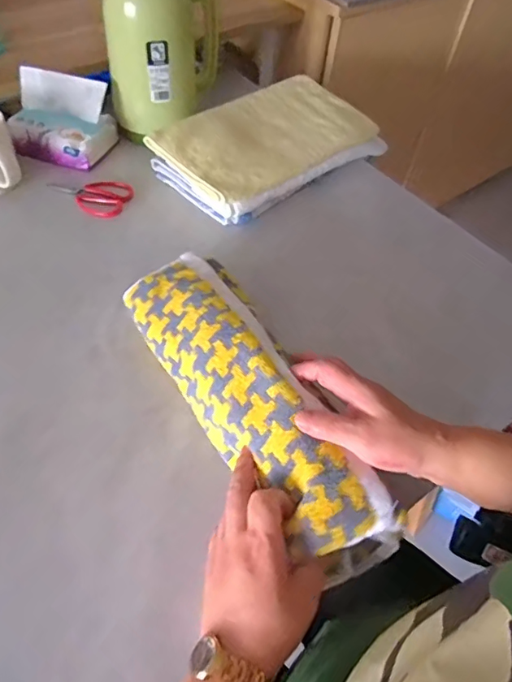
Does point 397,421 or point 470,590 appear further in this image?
point 397,421

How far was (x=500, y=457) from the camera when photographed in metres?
0.376

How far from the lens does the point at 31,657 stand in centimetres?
39.7

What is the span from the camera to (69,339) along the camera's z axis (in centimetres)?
55.2

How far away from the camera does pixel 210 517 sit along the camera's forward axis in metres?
0.455

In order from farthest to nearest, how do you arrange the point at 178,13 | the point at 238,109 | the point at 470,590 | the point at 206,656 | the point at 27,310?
the point at 238,109 → the point at 178,13 → the point at 27,310 → the point at 206,656 → the point at 470,590

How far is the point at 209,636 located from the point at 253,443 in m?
0.135

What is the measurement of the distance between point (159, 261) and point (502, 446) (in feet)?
1.409

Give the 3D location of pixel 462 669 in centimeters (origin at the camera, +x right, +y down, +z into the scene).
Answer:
(8.8, 13.9, 22.9)

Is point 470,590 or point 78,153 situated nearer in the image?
point 470,590

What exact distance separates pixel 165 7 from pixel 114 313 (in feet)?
1.331

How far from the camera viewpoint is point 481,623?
241 mm

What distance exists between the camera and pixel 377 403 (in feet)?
1.286

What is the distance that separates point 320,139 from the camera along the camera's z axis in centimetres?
72.8

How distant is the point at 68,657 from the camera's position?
0.400m

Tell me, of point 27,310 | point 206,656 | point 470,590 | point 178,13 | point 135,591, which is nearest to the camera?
point 470,590

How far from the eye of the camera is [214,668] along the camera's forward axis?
331mm

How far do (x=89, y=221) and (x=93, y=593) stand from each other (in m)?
0.437

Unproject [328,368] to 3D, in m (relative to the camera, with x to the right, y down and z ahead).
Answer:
(0.059, 0.021, 0.418)

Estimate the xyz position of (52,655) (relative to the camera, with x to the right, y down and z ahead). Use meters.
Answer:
(-0.156, 0.238, 0.399)

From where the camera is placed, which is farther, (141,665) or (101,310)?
(101,310)

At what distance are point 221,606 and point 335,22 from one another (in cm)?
91.4

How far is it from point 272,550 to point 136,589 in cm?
14.5
